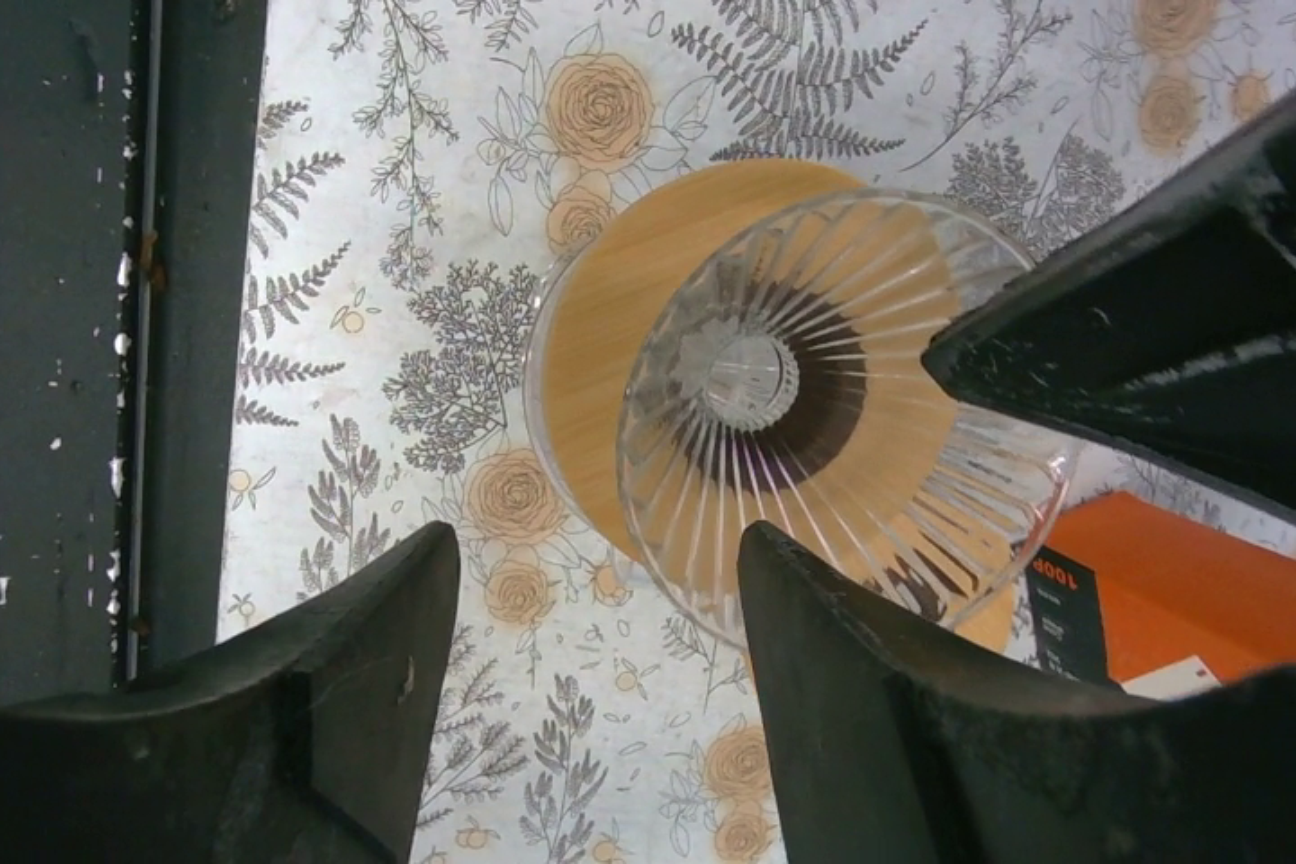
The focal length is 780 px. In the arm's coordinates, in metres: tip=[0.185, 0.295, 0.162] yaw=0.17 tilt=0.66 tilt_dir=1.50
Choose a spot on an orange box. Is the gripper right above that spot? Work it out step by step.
Orange box: pixel (1169, 603)
Going straight down, the gripper lands at: (557, 457)
Offset right in the picture ~ 0.228 m
Offset up in the picture ~ -0.073 m
Picture right, in the arm's axes = (cos(yaw), sin(yaw)) = (cos(0.17), sin(0.17)) = (0.986, 0.169)
Picture up, in the arm's axes = (-sin(yaw), cos(yaw)) = (-0.169, 0.986)
Move = offset right * picture right + offset up * picture up = 0.228 * (0.986, 0.169) + (-0.073) * (-0.169, 0.986) = (0.237, -0.033) m
New position = tip + move = (0.185, 0.295) + (0.237, -0.033) = (0.422, 0.262) m
Distance to move = sqrt(0.237**2 + (-0.033)**2) = 0.239 m
Lined up (within 0.02 m)? 0.239 >= 0.02, so no
